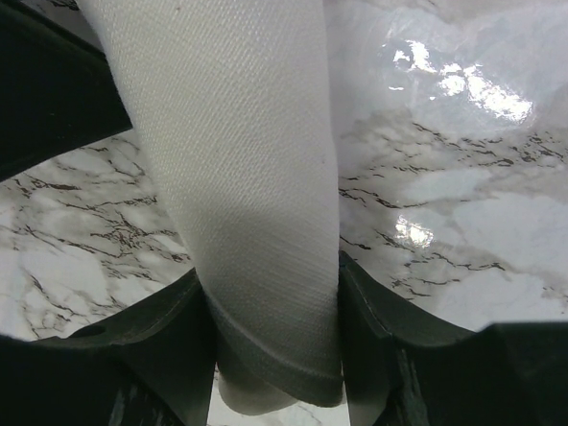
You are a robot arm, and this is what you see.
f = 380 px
how much farther is the surface at x=55, y=203 compared to the surface at x=35, y=68 roughly 7.7 cm
Pick the farther one: the surface at x=544, y=168 or the surface at x=237, y=191. the surface at x=544, y=168
Camera-to-surface at x=146, y=65 range? roughly 8.1 cm
Looking at this photo, what's the depth of the surface at x=366, y=126? roughly 12.8 cm
